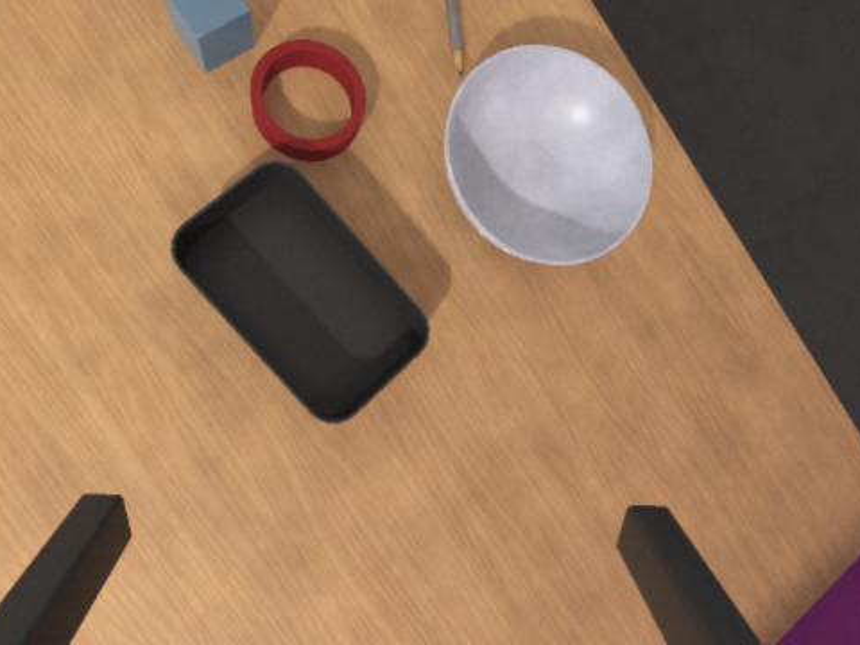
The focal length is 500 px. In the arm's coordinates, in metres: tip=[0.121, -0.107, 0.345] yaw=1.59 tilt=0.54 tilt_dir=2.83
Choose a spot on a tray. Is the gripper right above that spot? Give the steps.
Tray: pixel (301, 291)
Spot straight below the gripper: (302, 405)
Offset right in the image ~ -0.004 m
Offset up in the image ~ 0.094 m
Image right, in the arm's axes = (cos(yaw), sin(yaw)) = (cos(1.59), sin(1.59)) = (-0.019, 1.000)
Image up, in the arm's axes = (-sin(yaw), cos(yaw)) = (-1.000, -0.019)
Move = offset right * image right + offset up * image up = -0.004 * (-0.019, 1.000) + 0.094 * (-1.000, -0.019) = (-0.094, -0.006) m
Target = tip + move = (0.121, -0.107) + (-0.094, -0.006) = (0.027, -0.113) m
Distance to move = sqrt((-0.094)**2 + (-0.006)**2) = 0.094 m
Lined up (within 0.02 m)? 0.094 >= 0.02, so no
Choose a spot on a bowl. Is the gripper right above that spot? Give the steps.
Bowl: pixel (547, 154)
Spot straight below the gripper: (302, 405)
Offset right in the image ~ 0.220 m
Offset up in the image ~ 0.235 m
Image right, in the arm's axes = (cos(yaw), sin(yaw)) = (cos(1.59), sin(1.59)) = (-0.019, 1.000)
Image up, in the arm's axes = (-sin(yaw), cos(yaw)) = (-1.000, -0.019)
Move = offset right * image right + offset up * image up = 0.220 * (-0.019, 1.000) + 0.235 * (-1.000, -0.019) = (-0.239, 0.216) m
Target = tip + move = (0.121, -0.107) + (-0.239, 0.216) = (-0.118, 0.109) m
Distance to move = sqrt((-0.239)**2 + 0.216**2) = 0.322 m
Lined up (within 0.02 m)? 0.322 >= 0.02, so no
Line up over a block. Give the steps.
Block: pixel (212, 29)
Spot straight below the gripper: (302, 405)
Offset right in the image ~ -0.080 m
Offset up in the image ~ 0.282 m
Image right, in the arm's axes = (cos(yaw), sin(yaw)) = (cos(1.59), sin(1.59)) = (-0.019, 1.000)
Image up, in the arm's axes = (-sin(yaw), cos(yaw)) = (-1.000, -0.019)
Move = offset right * image right + offset up * image up = -0.080 * (-0.019, 1.000) + 0.282 * (-1.000, -0.019) = (-0.280, -0.085) m
Target = tip + move = (0.121, -0.107) + (-0.280, -0.085) = (-0.159, -0.192) m
Distance to move = sqrt((-0.280)**2 + (-0.085)**2) = 0.293 m
Lined up already (within 0.02 m)? 0.293 >= 0.02, so no
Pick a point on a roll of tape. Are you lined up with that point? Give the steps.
Roll of tape: pixel (310, 60)
Spot straight below the gripper: (302, 405)
Offset right in the image ~ -0.004 m
Offset up in the image ~ 0.291 m
Image right, in the arm's axes = (cos(yaw), sin(yaw)) = (cos(1.59), sin(1.59)) = (-0.019, 1.000)
Image up, in the arm's axes = (-sin(yaw), cos(yaw)) = (-1.000, -0.019)
Move = offset right * image right + offset up * image up = -0.004 * (-0.019, 1.000) + 0.291 * (-1.000, -0.019) = (-0.291, -0.010) m
Target = tip + move = (0.121, -0.107) + (-0.291, -0.010) = (-0.170, -0.117) m
Distance to move = sqrt((-0.291)**2 + (-0.010)**2) = 0.291 m
Lined up (within 0.02 m)? 0.291 >= 0.02, so no
